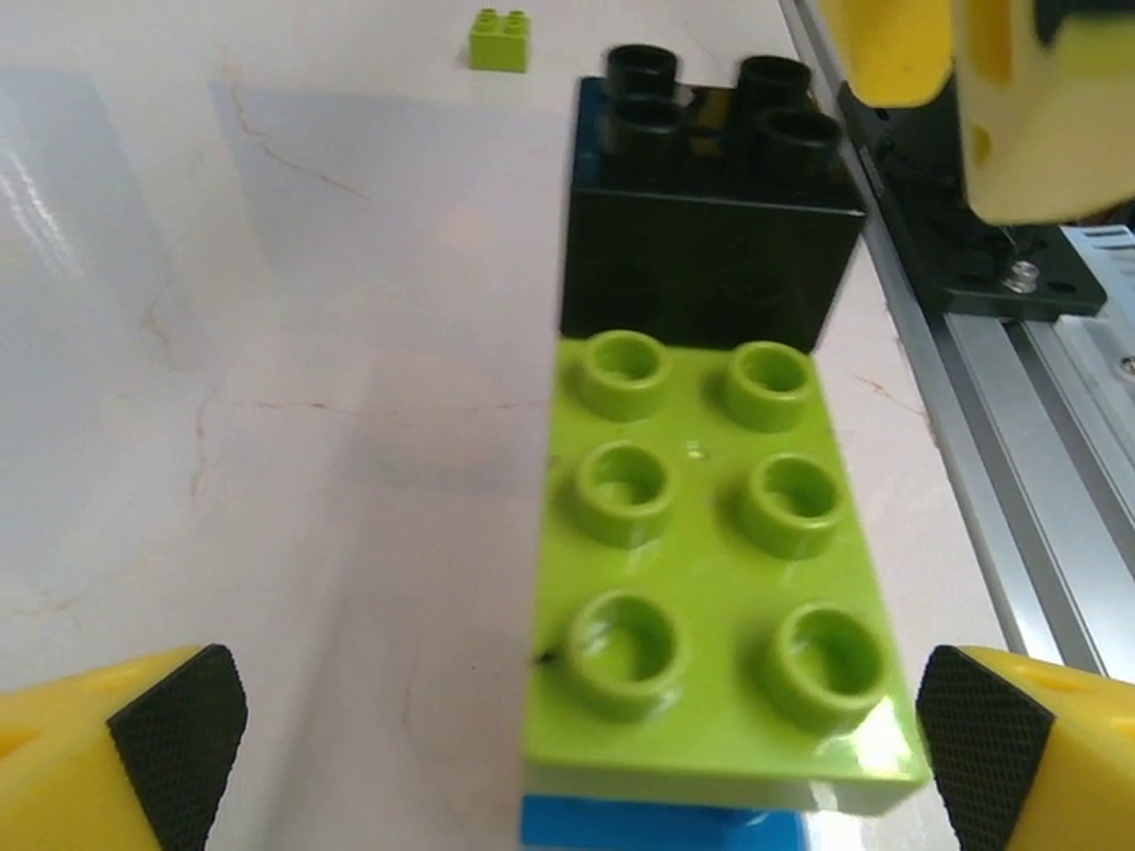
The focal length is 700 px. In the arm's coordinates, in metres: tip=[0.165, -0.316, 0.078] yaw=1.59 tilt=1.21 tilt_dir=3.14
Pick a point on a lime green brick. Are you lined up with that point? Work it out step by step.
Lime green brick: pixel (715, 660)
Going straight down, the gripper lands at: (580, 684)
Gap right in the image ≈ 0.011 m
Gap up in the image ≈ -0.012 m, after correcting for the viewing angle (in raw pixels, the point is above the landing spot)
Image right, in the arm's axes = (cos(yaw), sin(yaw)) = (cos(1.59), sin(1.59)) = (-0.019, 1.000)
Image up, in the arm's axes = (-sin(yaw), cos(yaw)) = (-1.000, -0.019)
Move = gap right * image right + gap up * image up = 0.011 * (-0.019, 1.000) + (-0.012) * (-1.000, -0.019) = (0.012, 0.011) m
Target = tip + move = (0.165, -0.316) + (0.012, 0.011) = (0.177, -0.305) m
Distance to move = sqrt(0.012^2 + 0.011^2) = 0.016 m
Lined up (within 0.02 m)? 0.016 < 0.02, so yes
